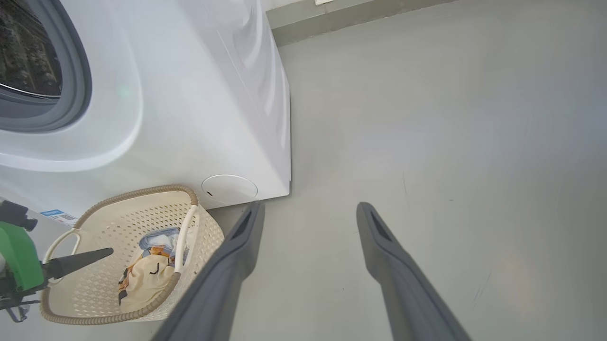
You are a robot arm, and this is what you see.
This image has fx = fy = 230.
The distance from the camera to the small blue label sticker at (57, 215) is 51.7 cm.
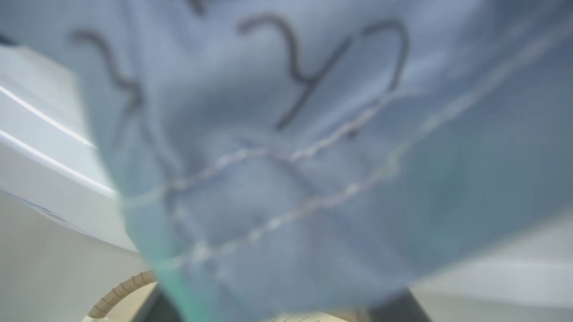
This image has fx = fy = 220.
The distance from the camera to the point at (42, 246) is 30.1 cm.
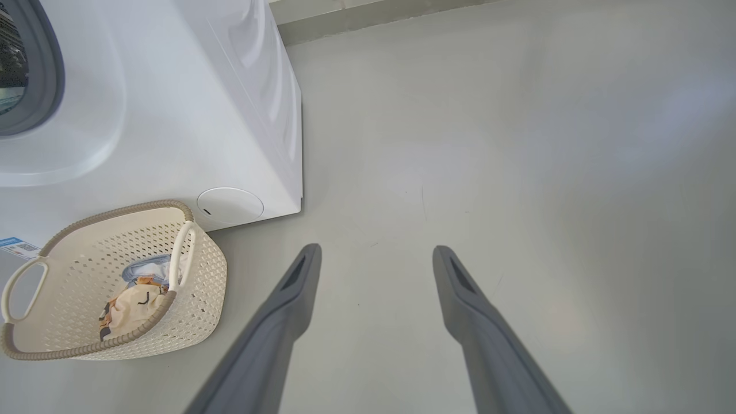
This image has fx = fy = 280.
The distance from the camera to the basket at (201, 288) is 41.6 cm.
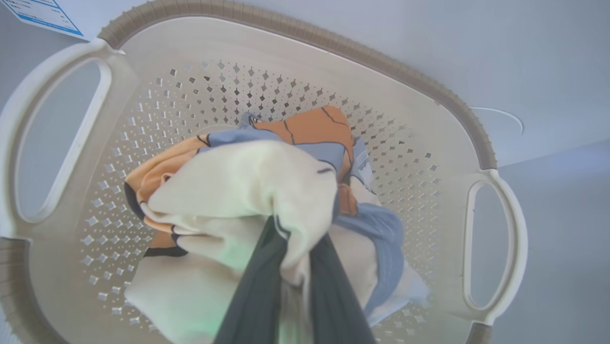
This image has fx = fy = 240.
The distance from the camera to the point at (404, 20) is 15.6 cm.
